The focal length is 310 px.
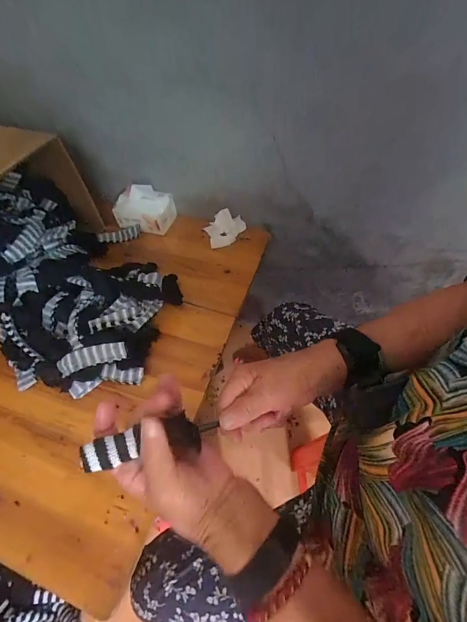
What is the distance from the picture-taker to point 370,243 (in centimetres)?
69.5

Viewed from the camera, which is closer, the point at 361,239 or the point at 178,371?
the point at 178,371

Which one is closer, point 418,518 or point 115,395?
point 418,518

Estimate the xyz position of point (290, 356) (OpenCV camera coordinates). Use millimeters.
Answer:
(59, 47, 323)

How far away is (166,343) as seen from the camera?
621 mm

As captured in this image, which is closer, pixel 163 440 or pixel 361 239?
pixel 163 440

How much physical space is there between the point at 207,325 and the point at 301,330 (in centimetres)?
18.8

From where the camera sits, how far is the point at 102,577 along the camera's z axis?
1.379ft

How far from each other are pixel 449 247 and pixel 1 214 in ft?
3.052

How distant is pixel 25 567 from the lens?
0.432m

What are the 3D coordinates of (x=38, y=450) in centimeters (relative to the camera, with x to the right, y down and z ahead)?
(-32.3, 23.2, 51.8)

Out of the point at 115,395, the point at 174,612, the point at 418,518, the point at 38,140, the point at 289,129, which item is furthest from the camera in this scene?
the point at 38,140

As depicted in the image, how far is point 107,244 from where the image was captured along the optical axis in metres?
0.784

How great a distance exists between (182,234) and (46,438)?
52.0 cm

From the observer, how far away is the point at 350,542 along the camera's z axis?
323mm

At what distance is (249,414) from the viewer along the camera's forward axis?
30.2 centimetres

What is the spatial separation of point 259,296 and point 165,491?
72.4 cm

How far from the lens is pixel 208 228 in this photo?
77.2 cm

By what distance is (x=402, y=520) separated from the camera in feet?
0.789

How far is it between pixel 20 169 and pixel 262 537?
31.86 inches

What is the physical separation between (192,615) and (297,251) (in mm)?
691

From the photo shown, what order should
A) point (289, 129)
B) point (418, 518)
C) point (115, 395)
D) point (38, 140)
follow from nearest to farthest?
1. point (418, 518)
2. point (289, 129)
3. point (115, 395)
4. point (38, 140)

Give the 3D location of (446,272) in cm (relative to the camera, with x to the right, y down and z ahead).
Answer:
(46.3, -8.5, 67.7)
